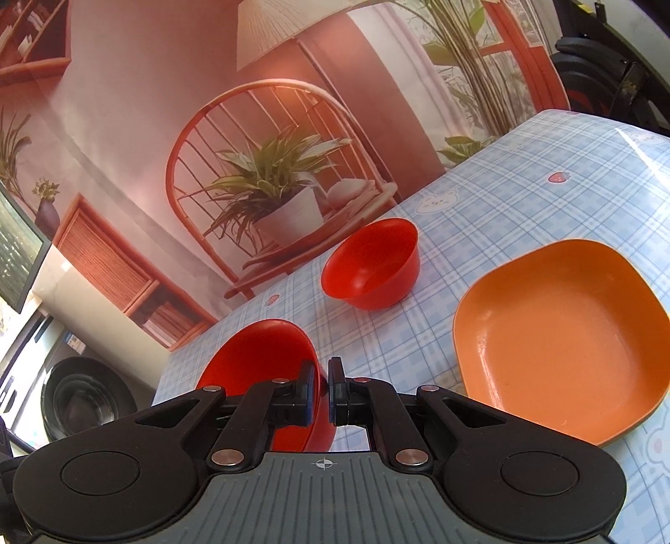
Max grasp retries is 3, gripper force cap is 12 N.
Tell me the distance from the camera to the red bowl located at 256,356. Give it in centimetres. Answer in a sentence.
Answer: Its depth is about 18.0 centimetres.
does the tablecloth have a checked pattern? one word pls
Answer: Yes
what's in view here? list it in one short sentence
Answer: There are two red bowls, an orange square plate, a checked tablecloth, a black gripper, a room-scene backdrop with a chair and plant, and part of a washing machine.
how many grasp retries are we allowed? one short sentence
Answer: Up to 3 grasp retries are allowed.
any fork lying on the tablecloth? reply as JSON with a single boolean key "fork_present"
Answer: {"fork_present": false}
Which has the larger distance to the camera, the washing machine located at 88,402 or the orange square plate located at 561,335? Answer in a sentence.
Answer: That would be the washing machine.
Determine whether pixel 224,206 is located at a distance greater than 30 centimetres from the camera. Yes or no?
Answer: Yes.
